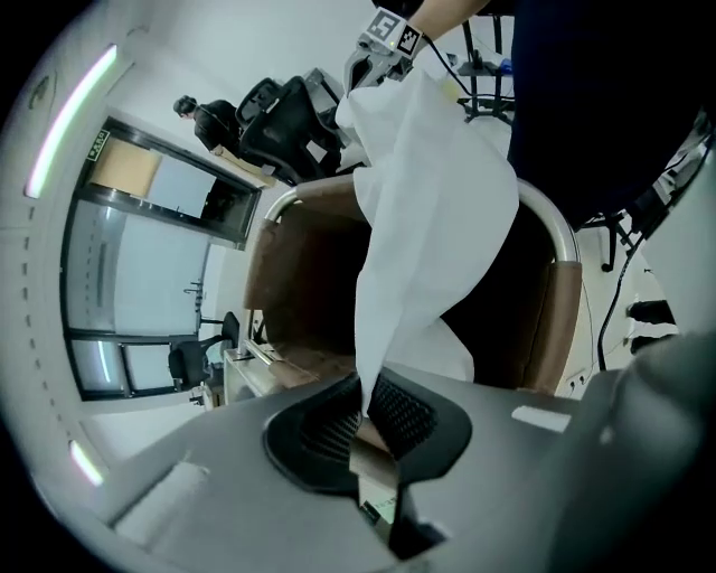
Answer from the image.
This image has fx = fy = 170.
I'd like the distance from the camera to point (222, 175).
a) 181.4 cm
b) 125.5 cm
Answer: a)
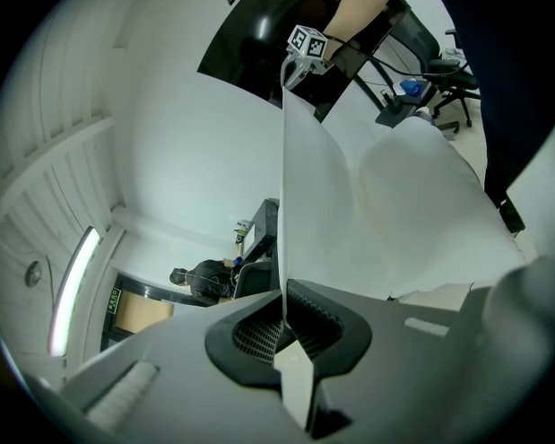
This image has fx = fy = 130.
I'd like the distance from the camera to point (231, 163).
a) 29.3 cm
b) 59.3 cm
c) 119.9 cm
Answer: c)
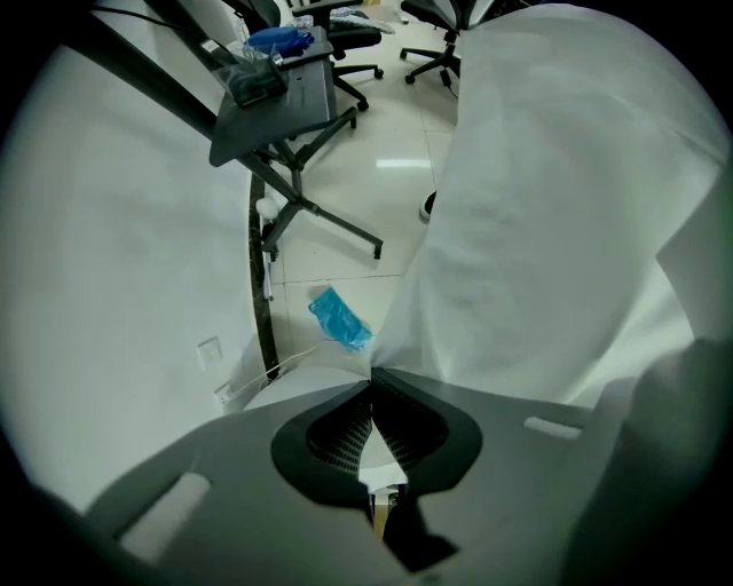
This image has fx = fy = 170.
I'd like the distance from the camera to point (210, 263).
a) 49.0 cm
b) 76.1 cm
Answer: a)
